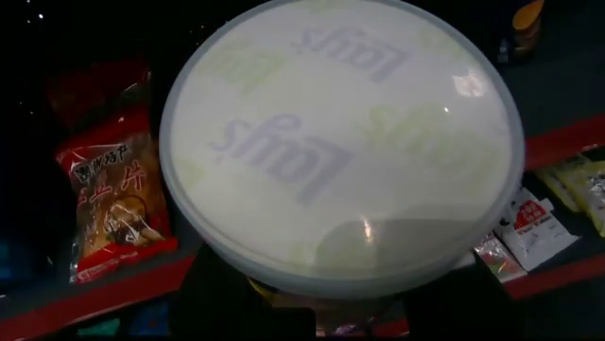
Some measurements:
**quick check: the spot at pixel x=546, y=283 or the spot at pixel x=157, y=179 closer to cam?**
The spot at pixel x=157, y=179.

**What is the depth value of the spot at pixel x=539, y=193, in cm?**
About 74.7 centimetres.

**At what distance from the camera does the spot at pixel x=60, y=164 appear, in cm?**
About 53.4 centimetres.

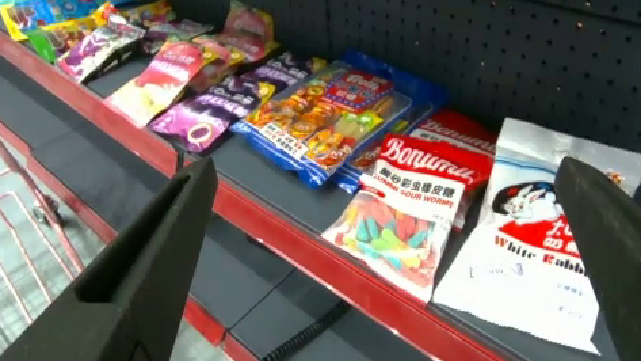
**quick check: the spot at pixel x=218, y=338 or the spot at pixel x=38, y=345 closer to cam?**
The spot at pixel x=38, y=345.

**What is the depth value of the spot at pixel x=488, y=177, in cm?**
About 45.5 centimetres.

**At what distance from the camera does the spot at pixel x=598, y=254 appear, in cm?**
About 10.3 centimetres.

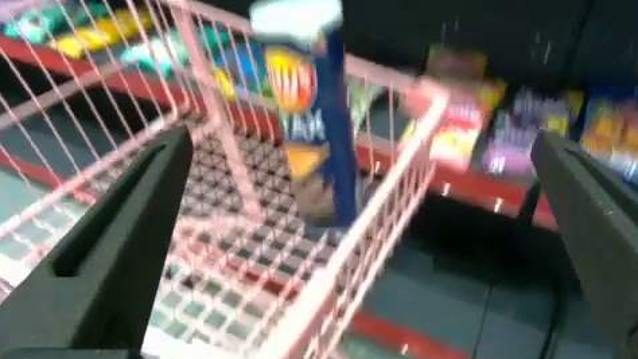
**quick check: the spot at pixel x=342, y=144 or the spot at pixel x=372, y=42 closer to cam?**
The spot at pixel x=342, y=144.

**What is the depth value of the spot at pixel x=451, y=313, in cm?**
About 90.1 centimetres.

**At what distance from the camera does the spot at pixel x=316, y=19 appear, in cm?**
About 31.0 centimetres.

